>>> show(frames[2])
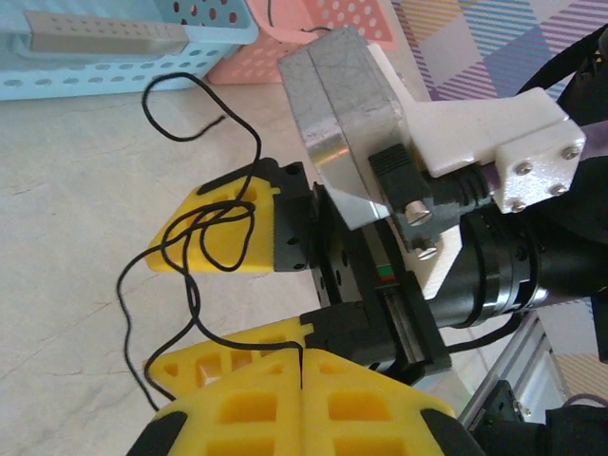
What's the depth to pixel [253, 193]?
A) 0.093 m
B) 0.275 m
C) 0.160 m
C
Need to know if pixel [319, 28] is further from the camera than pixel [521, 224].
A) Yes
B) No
A
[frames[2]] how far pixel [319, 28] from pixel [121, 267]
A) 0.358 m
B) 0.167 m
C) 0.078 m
A
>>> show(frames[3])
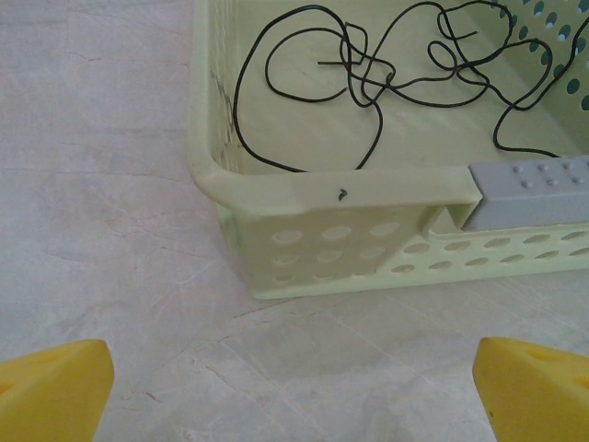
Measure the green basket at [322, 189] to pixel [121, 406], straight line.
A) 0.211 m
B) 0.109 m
B
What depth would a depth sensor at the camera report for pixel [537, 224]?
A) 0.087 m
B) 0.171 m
A
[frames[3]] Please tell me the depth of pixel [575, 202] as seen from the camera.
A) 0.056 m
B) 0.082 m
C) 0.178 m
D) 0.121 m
B
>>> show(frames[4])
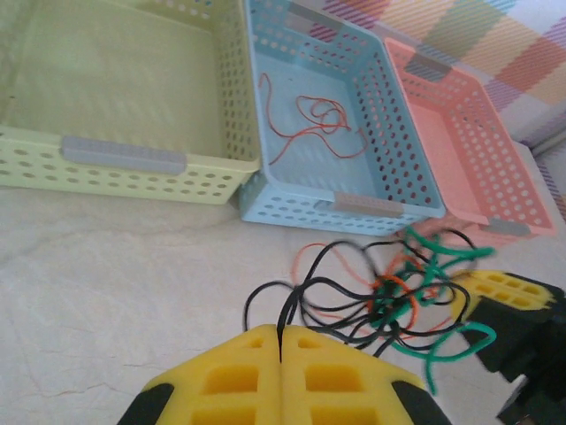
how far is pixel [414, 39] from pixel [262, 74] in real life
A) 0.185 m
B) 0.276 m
B
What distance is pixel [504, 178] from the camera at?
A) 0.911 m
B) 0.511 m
B
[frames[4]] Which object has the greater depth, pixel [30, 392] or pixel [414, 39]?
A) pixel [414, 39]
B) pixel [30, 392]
A
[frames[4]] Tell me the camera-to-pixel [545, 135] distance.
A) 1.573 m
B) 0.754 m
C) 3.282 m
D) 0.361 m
B
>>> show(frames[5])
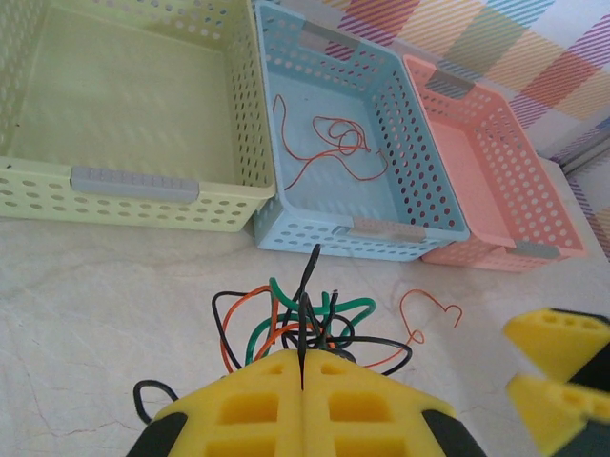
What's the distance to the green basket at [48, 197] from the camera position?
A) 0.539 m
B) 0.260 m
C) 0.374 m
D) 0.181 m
B
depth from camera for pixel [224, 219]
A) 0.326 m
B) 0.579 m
A
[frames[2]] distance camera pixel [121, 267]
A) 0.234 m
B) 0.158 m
A
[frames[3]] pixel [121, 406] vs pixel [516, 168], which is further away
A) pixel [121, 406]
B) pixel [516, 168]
A
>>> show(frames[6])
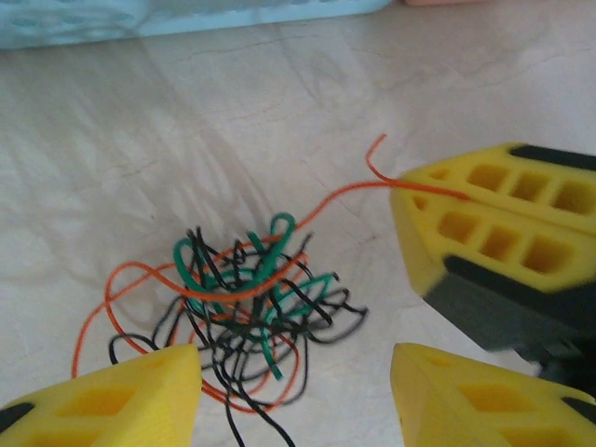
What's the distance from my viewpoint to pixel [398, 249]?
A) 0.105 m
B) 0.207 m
B
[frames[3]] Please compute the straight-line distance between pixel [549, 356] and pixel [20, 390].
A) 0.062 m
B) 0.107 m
B
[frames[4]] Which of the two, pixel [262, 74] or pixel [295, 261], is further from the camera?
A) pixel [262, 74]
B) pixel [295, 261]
A
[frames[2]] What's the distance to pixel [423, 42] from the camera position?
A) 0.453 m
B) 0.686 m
B
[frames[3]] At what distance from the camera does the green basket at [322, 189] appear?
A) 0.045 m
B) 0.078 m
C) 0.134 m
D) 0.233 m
B
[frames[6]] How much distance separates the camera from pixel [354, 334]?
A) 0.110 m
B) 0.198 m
B
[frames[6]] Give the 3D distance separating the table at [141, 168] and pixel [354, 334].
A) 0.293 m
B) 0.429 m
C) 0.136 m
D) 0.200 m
C
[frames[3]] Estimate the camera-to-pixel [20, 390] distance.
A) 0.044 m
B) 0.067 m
B
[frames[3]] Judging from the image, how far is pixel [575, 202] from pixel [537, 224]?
0.009 m.
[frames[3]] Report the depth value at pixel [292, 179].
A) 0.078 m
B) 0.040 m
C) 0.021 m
A
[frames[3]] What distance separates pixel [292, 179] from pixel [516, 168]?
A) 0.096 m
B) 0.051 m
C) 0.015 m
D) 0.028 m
B
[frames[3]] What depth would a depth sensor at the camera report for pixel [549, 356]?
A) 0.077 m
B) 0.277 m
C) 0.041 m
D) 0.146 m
A
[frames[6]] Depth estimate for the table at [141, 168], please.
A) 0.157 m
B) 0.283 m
A
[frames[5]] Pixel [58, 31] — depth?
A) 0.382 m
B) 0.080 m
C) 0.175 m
A
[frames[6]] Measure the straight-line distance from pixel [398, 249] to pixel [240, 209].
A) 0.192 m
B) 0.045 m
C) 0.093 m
C
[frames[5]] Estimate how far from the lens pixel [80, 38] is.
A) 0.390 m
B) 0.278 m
A
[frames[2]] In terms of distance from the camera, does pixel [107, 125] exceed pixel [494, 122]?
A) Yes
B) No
A
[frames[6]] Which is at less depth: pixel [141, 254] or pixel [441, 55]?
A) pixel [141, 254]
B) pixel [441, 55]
A
